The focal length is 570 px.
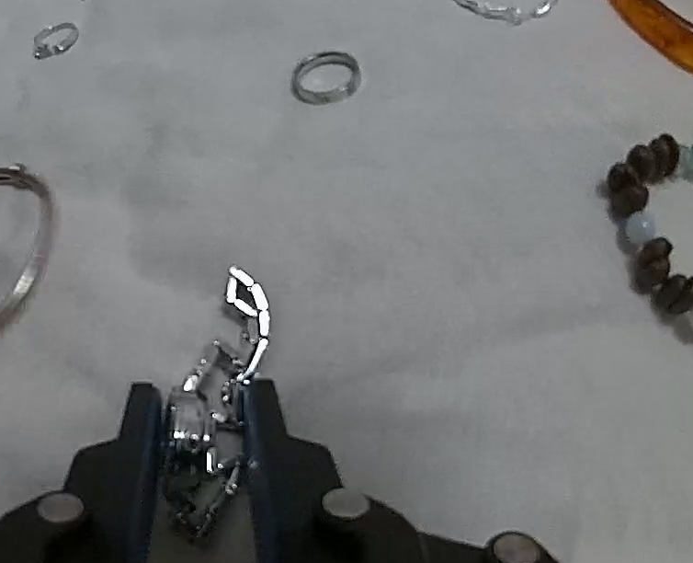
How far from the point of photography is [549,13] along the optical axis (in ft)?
0.557

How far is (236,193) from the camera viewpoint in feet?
0.472

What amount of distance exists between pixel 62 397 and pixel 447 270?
0.095m

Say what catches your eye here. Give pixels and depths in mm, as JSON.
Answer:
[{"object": "silver watch", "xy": [210, 422], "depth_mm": 110}]

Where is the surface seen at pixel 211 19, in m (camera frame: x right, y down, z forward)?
(-0.044, -0.093, 0.181)

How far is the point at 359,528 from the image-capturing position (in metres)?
0.074

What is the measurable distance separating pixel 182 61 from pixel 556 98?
0.392ft

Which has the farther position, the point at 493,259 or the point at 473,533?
the point at 493,259

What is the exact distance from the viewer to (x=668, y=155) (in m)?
0.131

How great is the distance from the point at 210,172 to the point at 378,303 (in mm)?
59

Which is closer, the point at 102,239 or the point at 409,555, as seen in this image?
the point at 409,555

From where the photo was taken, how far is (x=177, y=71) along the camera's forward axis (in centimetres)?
16.9

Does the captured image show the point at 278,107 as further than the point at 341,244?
Yes

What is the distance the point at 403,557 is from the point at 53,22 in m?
0.229

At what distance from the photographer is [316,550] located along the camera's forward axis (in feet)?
0.243

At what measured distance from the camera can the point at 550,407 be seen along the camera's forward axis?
113 mm

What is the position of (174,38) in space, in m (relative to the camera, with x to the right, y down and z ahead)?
(-0.057, -0.086, 0.178)

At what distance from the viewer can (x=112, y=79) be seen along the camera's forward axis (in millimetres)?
171
